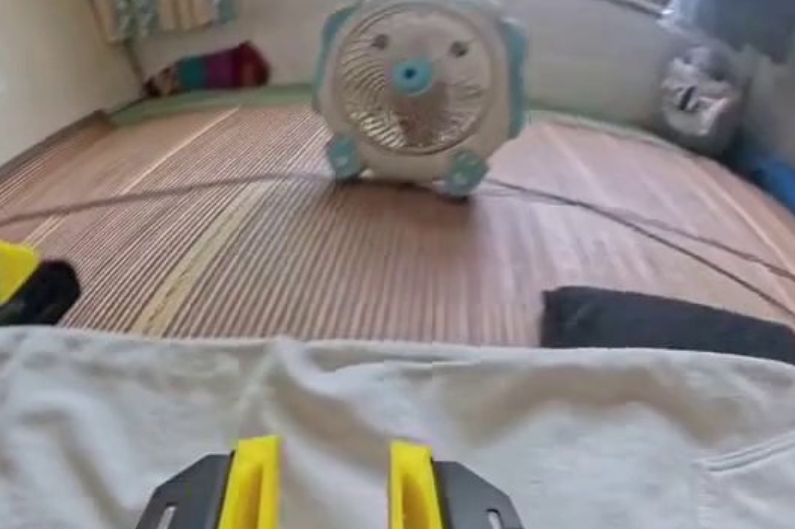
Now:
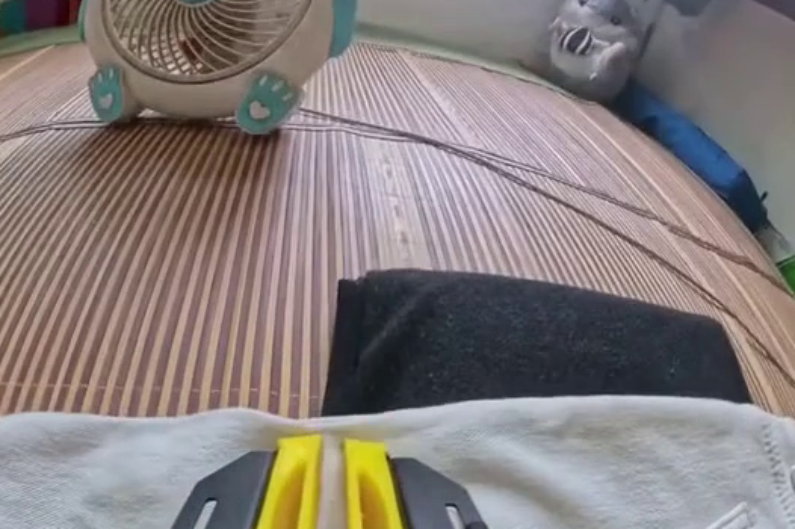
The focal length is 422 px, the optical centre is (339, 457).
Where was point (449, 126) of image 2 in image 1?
[590, 188]
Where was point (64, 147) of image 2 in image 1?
[306, 193]
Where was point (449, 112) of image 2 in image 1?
[588, 176]
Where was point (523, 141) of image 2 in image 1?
[649, 200]
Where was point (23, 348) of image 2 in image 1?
[332, 318]
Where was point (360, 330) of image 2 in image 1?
[559, 323]
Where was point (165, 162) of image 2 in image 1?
[395, 213]
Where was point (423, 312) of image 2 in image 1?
[596, 314]
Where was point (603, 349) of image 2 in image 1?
[707, 341]
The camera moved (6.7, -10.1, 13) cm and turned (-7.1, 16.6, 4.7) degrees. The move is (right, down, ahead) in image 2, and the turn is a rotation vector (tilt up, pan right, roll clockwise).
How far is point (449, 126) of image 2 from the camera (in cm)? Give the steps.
Same point in image 1: (590, 188)
Lens distortion: too large to triangulate
Depth by eye ≈ 45.1 cm
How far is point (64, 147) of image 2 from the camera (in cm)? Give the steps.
Same point in image 1: (306, 193)
Lens distortion: too large to triangulate
Depth by eye ≈ 31.5 cm
